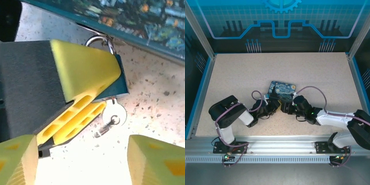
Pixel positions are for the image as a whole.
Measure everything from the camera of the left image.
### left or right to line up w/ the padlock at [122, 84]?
Pretty sure it's right.

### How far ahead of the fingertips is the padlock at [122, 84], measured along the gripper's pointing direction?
About 43 mm along the axis.

